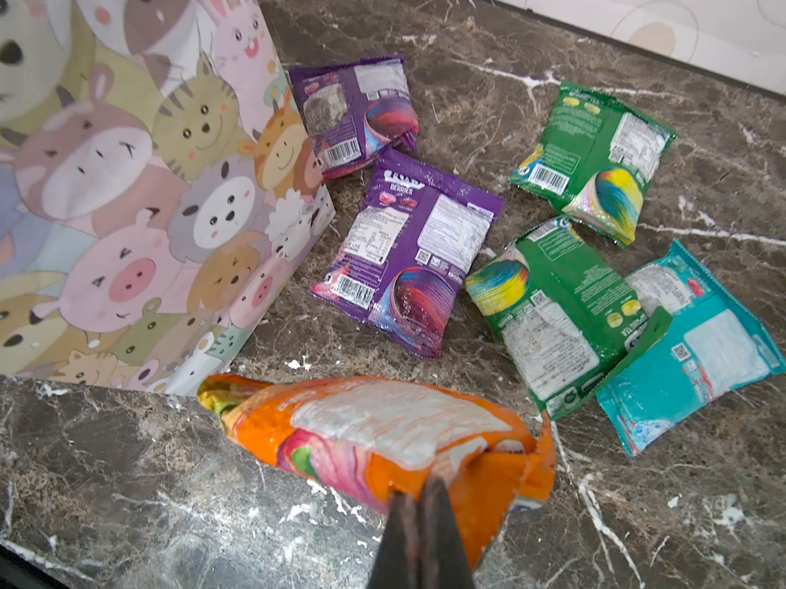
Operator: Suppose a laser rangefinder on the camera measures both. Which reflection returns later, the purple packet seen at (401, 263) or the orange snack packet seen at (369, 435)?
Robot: the purple packet
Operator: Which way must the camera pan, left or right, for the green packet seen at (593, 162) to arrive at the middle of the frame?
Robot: right
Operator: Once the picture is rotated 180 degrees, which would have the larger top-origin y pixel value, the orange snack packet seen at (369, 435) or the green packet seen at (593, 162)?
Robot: the green packet
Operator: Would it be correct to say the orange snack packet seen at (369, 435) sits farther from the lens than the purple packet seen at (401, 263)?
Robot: no
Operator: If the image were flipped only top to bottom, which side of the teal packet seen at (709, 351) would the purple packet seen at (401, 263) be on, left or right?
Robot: left
